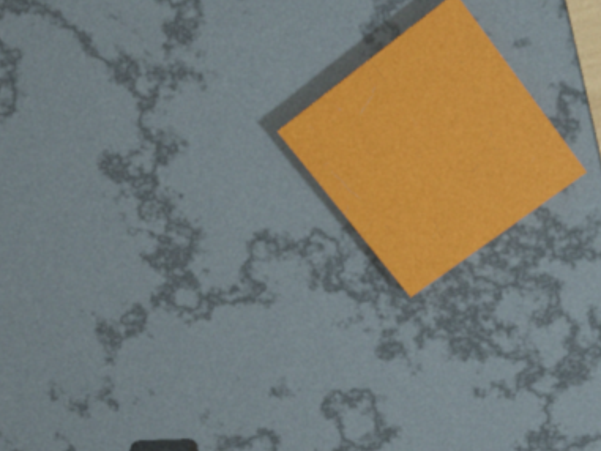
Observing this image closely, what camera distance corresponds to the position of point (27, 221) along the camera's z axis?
41.3cm

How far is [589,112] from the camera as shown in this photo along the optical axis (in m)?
0.368

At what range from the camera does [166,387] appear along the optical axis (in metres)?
0.430

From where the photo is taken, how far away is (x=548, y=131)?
1.200 feet

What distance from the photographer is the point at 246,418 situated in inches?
16.91

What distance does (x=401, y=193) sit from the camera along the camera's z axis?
0.381 m

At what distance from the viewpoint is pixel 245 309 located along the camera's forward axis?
1.356ft

